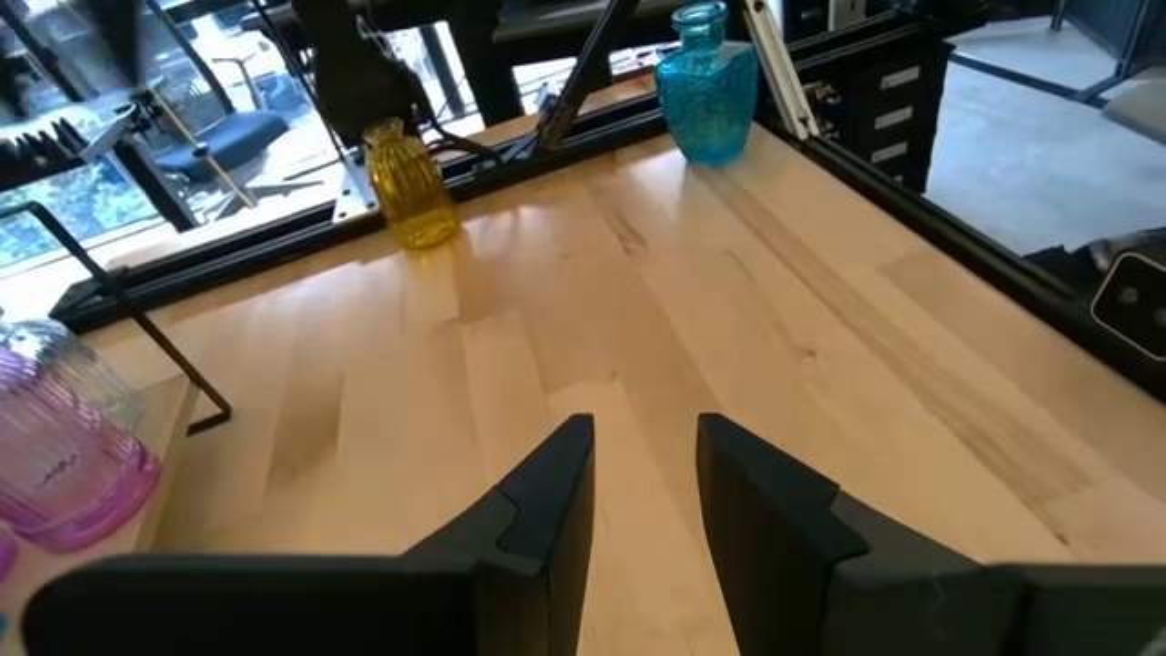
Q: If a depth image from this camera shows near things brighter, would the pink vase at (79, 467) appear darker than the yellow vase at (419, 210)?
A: No
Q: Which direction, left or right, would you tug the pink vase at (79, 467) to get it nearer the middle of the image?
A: Right
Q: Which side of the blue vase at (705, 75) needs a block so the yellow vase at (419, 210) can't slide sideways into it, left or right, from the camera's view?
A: Left
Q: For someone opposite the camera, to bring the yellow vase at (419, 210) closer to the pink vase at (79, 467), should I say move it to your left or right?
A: Right
